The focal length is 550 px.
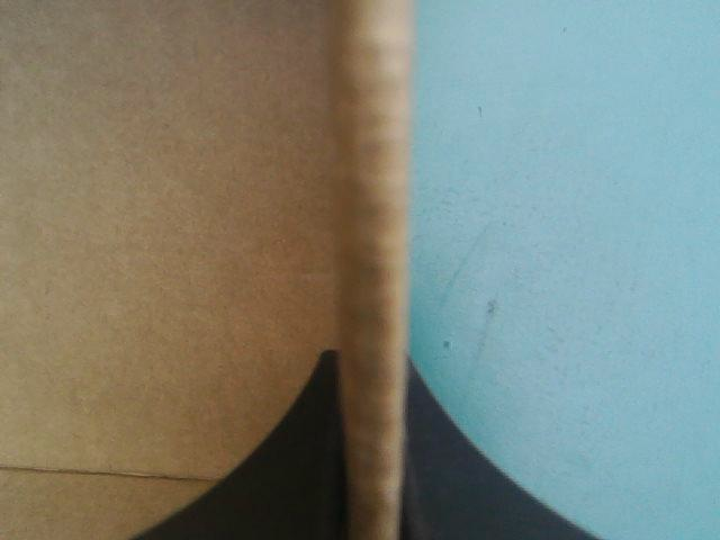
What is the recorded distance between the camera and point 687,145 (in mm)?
380

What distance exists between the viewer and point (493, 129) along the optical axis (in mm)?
402

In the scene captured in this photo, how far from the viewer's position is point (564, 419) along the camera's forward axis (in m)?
0.346

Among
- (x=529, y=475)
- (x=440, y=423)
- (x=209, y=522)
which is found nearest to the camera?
(x=209, y=522)

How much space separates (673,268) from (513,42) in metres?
0.196

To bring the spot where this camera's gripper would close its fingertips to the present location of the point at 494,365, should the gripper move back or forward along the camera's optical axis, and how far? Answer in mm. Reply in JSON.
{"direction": "forward", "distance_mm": 238}

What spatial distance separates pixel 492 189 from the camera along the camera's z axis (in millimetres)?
390

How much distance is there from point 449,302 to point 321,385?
0.282m

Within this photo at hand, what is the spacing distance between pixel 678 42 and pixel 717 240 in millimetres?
147

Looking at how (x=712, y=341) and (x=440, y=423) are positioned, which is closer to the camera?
(x=440, y=423)

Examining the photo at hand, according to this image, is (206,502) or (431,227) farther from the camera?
(431,227)

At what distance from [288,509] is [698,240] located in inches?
14.86

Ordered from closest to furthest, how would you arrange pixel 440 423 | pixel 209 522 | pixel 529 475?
pixel 209 522 < pixel 440 423 < pixel 529 475

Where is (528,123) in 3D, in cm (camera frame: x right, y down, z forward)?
(12.1, -8.7, 39.9)

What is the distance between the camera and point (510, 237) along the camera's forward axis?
0.380 meters

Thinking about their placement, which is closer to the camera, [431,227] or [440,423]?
[440,423]

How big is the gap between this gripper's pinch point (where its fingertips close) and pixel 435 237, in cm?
27.2

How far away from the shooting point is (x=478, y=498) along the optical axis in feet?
0.224

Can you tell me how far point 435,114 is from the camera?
0.411m

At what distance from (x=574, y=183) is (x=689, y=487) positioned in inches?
7.79

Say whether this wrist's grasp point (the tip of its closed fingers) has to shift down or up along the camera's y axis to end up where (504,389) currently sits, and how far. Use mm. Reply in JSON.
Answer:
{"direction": "down", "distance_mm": 61}

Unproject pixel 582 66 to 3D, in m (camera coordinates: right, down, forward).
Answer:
(0.161, -0.128, 0.405)

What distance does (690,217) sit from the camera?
368 millimetres

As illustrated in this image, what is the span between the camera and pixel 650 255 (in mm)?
365

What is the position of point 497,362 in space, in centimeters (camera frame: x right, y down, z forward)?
(9.0, 7.7, 36.0)

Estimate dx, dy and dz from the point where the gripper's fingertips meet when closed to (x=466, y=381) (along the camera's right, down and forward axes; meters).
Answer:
(0.068, 0.057, 0.237)

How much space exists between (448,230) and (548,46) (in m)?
0.158
